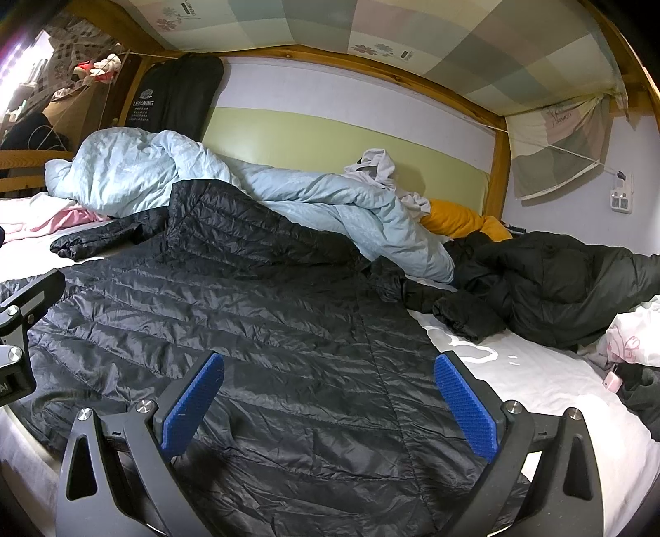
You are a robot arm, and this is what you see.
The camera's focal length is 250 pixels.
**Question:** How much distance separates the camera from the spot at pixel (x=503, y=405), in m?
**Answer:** The spot at pixel (x=503, y=405) sits about 0.063 m away.

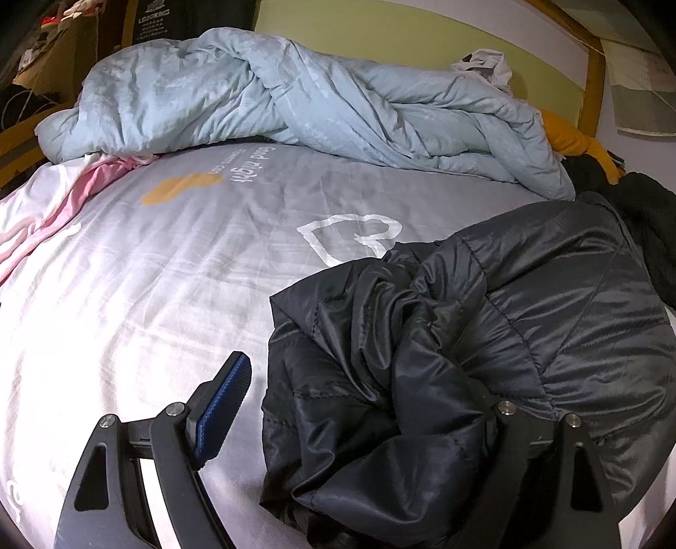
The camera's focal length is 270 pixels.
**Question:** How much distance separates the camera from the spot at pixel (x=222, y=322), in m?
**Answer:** The spot at pixel (x=222, y=322) sits about 0.164 m away.

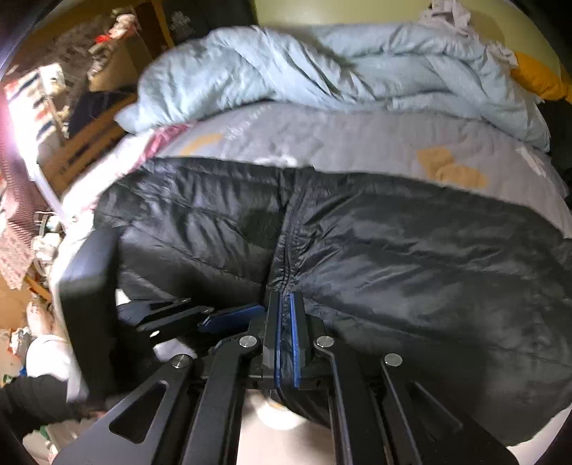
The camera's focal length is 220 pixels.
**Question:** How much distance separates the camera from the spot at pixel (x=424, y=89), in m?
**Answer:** The spot at pixel (x=424, y=89) sits about 0.379 m away.

